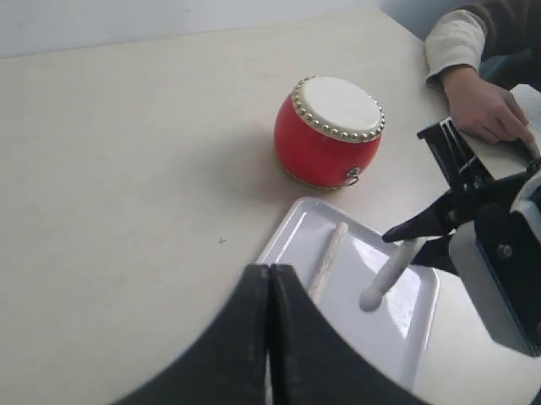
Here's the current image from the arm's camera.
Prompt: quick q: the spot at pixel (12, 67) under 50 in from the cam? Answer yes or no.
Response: Yes

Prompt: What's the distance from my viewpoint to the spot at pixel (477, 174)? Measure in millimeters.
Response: 313 mm

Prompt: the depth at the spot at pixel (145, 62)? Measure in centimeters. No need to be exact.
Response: 63 cm

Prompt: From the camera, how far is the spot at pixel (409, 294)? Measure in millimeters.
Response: 476 mm

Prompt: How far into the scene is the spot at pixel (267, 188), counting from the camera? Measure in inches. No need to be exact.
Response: 21 in

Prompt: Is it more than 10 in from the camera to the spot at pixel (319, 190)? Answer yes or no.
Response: Yes

